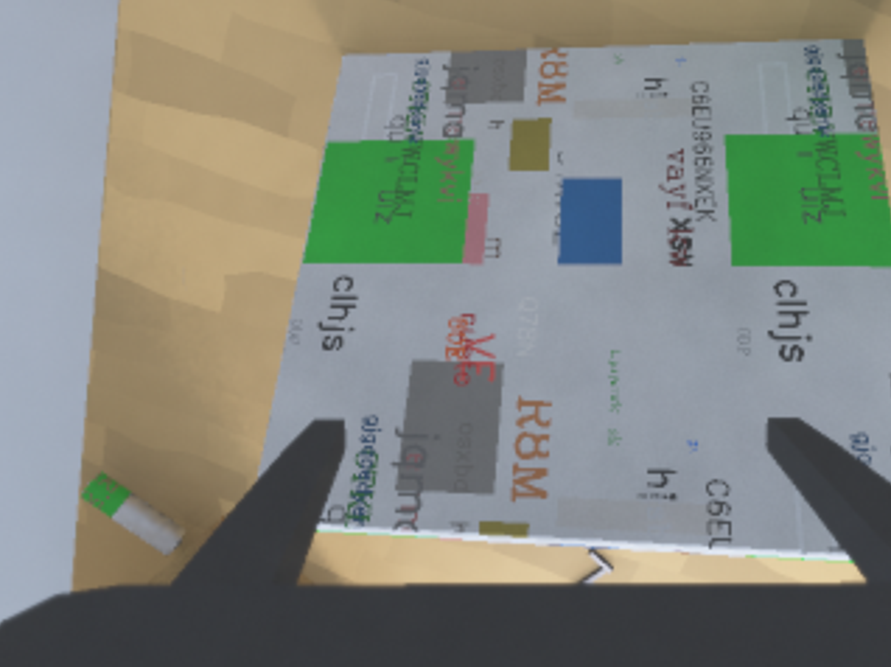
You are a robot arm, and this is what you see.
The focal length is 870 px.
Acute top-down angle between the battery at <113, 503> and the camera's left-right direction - 37°
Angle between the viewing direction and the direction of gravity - 31°
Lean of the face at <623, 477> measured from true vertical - 38°
